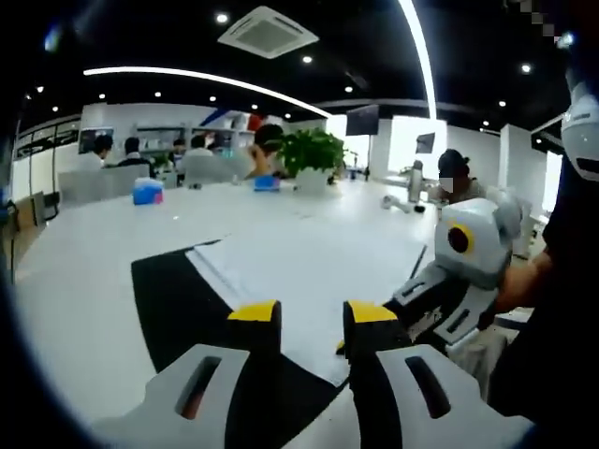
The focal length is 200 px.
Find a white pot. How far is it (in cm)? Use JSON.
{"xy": [311, 181], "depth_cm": 85.7}
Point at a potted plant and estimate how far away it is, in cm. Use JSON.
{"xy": [311, 153], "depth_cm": 77.6}
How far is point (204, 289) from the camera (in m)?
0.206
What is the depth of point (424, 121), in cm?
424.6
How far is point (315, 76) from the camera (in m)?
3.561
